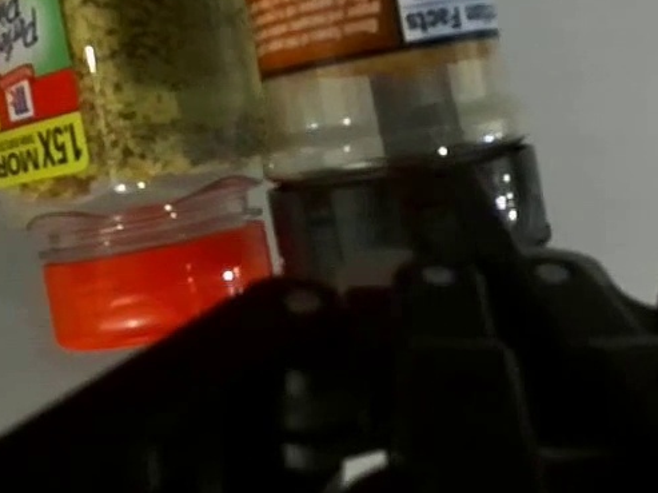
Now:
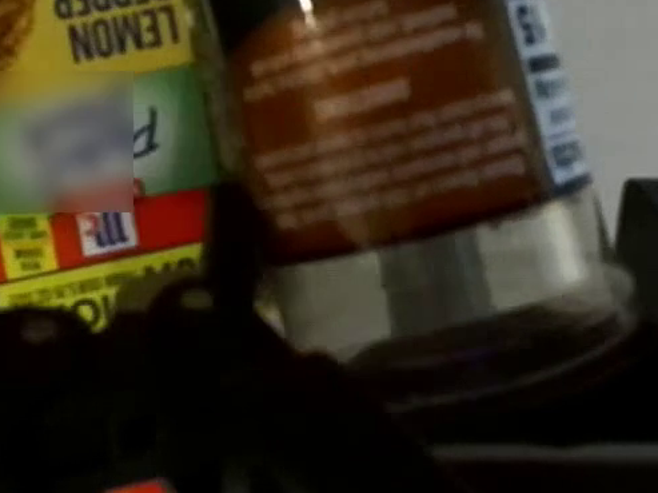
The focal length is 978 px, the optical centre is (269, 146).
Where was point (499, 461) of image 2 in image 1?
on the gripper
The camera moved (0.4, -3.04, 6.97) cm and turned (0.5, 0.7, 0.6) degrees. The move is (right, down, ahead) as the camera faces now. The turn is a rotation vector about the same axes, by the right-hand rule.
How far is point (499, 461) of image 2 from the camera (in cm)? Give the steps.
In image 1: it moves with the camera, so can't triangulate
Estimated depth ≈ 9.7 cm
